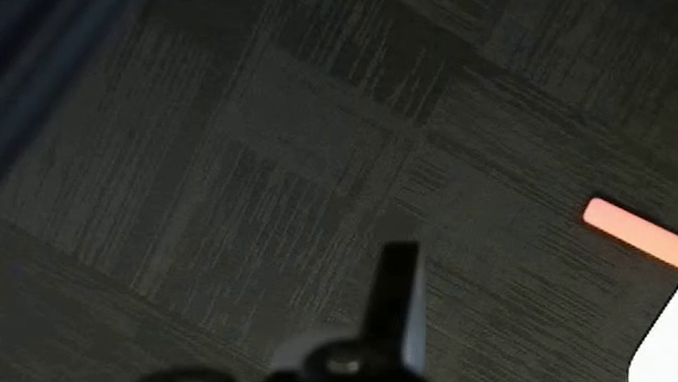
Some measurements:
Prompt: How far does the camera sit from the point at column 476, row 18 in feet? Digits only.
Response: 4.1

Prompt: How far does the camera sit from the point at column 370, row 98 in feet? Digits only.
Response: 4.3

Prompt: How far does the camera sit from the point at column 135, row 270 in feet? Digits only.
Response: 4.7

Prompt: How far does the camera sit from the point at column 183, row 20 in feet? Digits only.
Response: 4.4

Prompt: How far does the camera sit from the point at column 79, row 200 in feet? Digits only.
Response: 4.7

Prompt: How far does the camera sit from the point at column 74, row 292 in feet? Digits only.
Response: 4.9

